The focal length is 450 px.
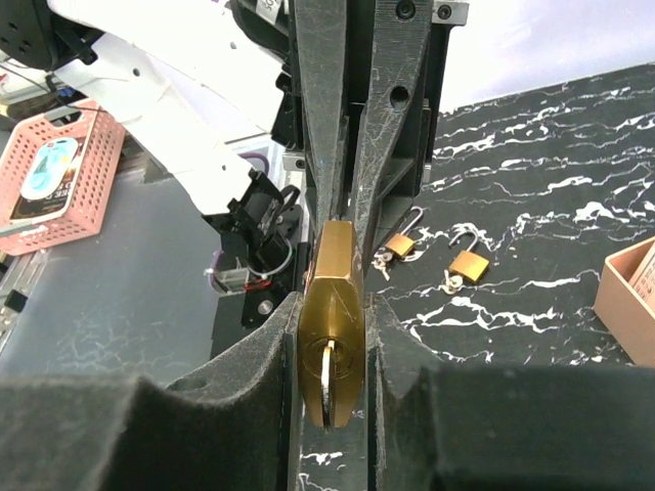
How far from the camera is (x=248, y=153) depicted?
0.813m

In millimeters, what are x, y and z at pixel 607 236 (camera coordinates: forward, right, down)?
(480, 319, -10)

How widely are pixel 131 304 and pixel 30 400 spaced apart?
27.71 inches

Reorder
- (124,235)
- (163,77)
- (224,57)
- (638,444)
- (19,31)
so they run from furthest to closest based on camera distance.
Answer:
1. (124,235)
2. (163,77)
3. (19,31)
4. (224,57)
5. (638,444)

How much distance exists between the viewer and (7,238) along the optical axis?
2.657 ft

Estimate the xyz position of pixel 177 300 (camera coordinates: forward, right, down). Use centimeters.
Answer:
(65.0, -21.3, 7.9)

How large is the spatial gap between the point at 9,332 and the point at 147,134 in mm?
503

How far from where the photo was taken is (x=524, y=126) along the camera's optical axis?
2.054 ft

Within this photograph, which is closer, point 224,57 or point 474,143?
point 224,57

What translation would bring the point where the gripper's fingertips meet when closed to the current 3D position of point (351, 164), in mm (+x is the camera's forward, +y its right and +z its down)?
(40, 8, -54)

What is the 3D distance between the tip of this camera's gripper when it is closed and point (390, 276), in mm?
409

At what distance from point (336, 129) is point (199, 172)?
32.4 cm

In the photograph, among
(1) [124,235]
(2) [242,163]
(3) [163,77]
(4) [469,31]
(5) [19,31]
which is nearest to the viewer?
(5) [19,31]

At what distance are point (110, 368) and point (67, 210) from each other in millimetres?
294

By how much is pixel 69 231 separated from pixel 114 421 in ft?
2.895

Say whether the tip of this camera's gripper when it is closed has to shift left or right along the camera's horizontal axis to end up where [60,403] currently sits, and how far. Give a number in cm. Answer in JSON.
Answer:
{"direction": "left", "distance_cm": 2.2}

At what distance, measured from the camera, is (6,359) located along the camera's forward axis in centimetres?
70.0

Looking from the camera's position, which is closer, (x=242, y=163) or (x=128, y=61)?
(x=128, y=61)

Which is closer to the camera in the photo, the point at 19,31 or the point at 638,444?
the point at 638,444

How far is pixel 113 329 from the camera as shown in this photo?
65.9cm

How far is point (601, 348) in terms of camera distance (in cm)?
41.3

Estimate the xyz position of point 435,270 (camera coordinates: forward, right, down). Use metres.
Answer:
(0.531, 0.132, 0.030)

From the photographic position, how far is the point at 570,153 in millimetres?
568

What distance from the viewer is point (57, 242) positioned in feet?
2.722

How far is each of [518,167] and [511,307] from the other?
21.7cm

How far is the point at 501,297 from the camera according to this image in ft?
1.578

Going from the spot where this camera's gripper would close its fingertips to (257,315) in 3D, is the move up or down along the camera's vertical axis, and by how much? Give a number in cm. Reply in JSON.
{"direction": "down", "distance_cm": 7.1}
